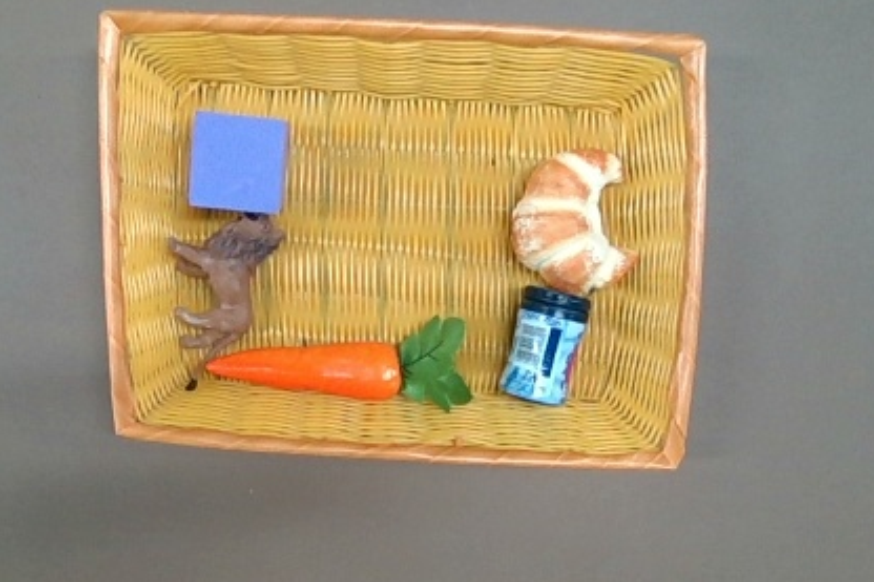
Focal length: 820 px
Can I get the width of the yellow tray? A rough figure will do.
283 mm
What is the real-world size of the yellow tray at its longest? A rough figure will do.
399 mm
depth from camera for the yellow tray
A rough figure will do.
565 mm
